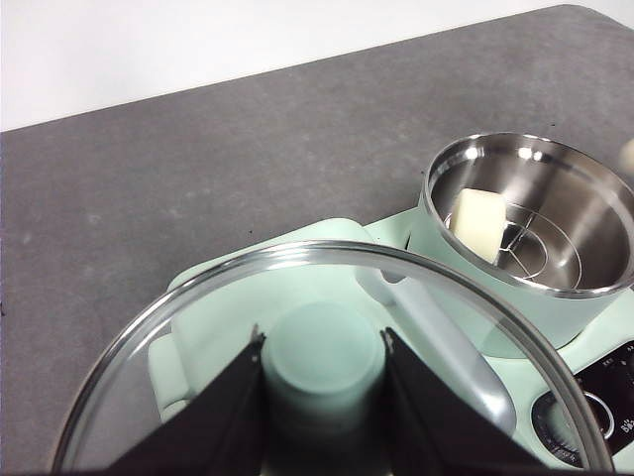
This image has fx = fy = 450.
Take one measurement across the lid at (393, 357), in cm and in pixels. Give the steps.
Real span: about 15.4 cm
Edge pixels: (103, 355), (561, 359)
Span in the image = sqrt((561 - 103)^2 + (359 - 355)^2) = 458 px
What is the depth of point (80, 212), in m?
0.482
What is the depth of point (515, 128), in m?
0.615
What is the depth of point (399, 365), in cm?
9.8
